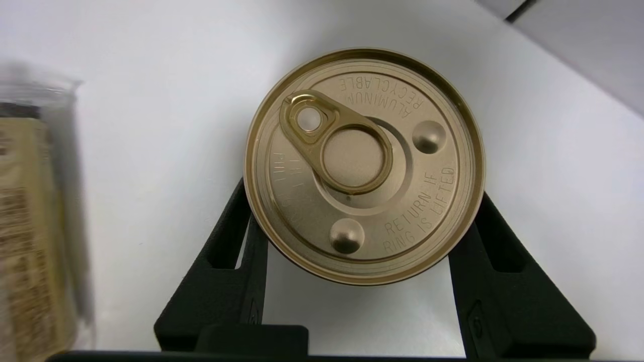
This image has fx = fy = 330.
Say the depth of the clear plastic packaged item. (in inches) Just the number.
5.0
